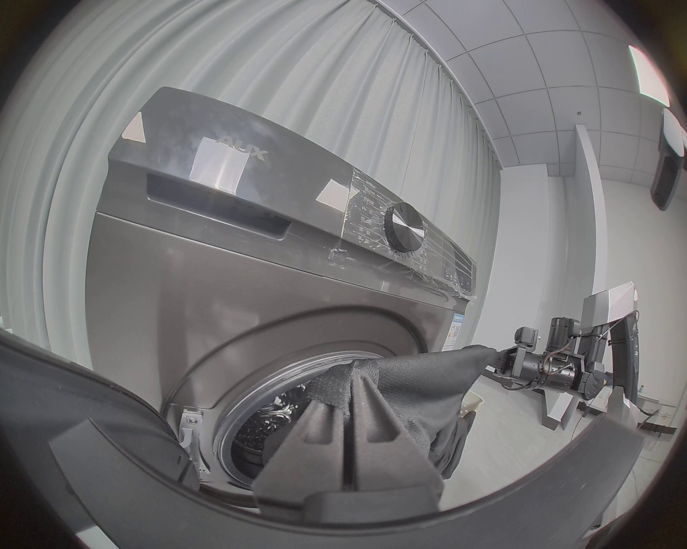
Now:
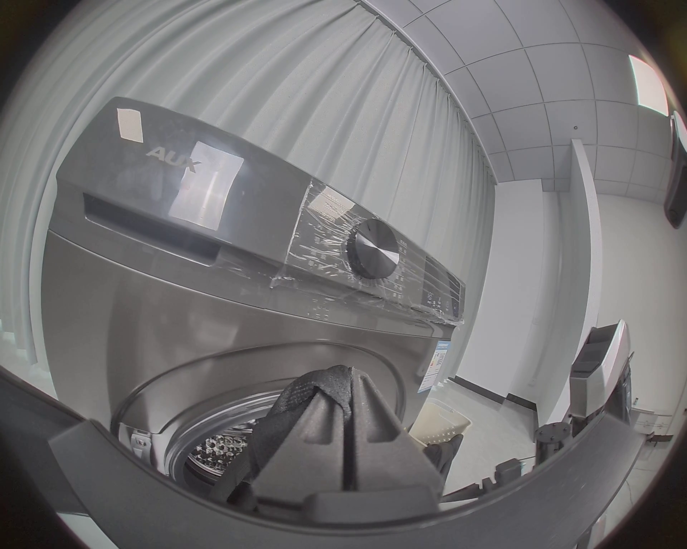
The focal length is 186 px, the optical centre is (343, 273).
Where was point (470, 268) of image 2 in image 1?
[478, 249]
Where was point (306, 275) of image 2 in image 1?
[355, 248]
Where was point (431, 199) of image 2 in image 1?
[438, 184]
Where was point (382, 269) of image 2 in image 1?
[412, 244]
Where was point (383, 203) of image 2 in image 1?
[392, 189]
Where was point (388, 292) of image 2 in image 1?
[416, 264]
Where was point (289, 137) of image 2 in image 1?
[299, 127]
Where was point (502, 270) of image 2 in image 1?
[509, 253]
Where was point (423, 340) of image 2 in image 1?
[441, 310]
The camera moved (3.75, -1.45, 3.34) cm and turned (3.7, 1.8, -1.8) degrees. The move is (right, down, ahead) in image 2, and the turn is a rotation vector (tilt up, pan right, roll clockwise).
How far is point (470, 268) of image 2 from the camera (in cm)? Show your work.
Same point in image 1: (478, 249)
Lens distortion: too large to triangulate
Depth ≈ 166.5 cm
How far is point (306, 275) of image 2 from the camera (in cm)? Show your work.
Same point in image 1: (355, 248)
Lens distortion: small
Corrected for the turn = (355, 248) rotated by (-3.7, -1.8, 1.8) degrees = (350, 260)
Shift in x = 350 − 306 = 44 px
Pixels from centre = 350 − 343 = 7 px
Depth = (focal length × move right − pixels from centre × move ahead) ÷ shift = (186 × 3.75 − 7 × 3.34) ÷ 44 = (697.5 − 23.38) ÷ 44 = 674.12 ÷ 44 = 15.3 cm
